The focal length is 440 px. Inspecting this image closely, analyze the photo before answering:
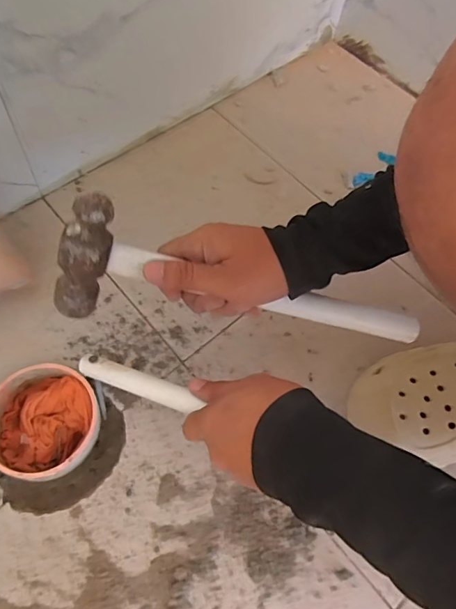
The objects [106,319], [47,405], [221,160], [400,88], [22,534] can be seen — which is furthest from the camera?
[400,88]

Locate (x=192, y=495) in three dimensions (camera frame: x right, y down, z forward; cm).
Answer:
(-3.5, 18.4, 43.3)

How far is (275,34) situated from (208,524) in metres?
0.66

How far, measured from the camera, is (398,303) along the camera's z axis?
54.7 centimetres

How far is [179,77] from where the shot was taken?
57.6cm

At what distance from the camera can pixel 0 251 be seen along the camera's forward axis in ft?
1.45

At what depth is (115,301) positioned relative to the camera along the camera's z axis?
1.675ft

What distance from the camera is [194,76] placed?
599 millimetres

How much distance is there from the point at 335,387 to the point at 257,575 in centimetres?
19.7

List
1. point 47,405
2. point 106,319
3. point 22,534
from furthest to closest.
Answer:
point 106,319 → point 47,405 → point 22,534

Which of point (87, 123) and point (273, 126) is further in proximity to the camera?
point (273, 126)

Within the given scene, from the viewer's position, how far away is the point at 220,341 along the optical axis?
507 millimetres

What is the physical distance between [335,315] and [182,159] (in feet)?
1.17

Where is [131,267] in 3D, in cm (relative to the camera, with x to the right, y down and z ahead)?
(-7.8, -3.0, 34.6)

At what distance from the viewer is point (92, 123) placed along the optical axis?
1.745 feet

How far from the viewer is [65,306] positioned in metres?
0.36

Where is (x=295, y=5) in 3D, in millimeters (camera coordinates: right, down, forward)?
(100, -443, 632)

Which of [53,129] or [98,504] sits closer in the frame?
[98,504]

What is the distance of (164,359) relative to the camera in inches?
19.29

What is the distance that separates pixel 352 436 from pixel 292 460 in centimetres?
4.0

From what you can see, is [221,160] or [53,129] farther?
[221,160]

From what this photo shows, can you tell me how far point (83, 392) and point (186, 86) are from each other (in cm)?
43.5

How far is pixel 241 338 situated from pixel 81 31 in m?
0.37
